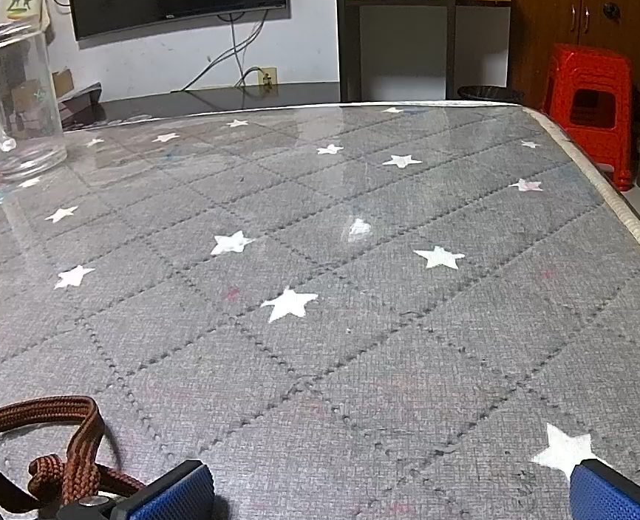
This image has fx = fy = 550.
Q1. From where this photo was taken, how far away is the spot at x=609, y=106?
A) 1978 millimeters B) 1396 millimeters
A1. A

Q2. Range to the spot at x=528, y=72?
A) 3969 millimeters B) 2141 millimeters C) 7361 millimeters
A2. B

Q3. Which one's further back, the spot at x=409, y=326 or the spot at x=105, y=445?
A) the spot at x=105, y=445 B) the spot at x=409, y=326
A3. B

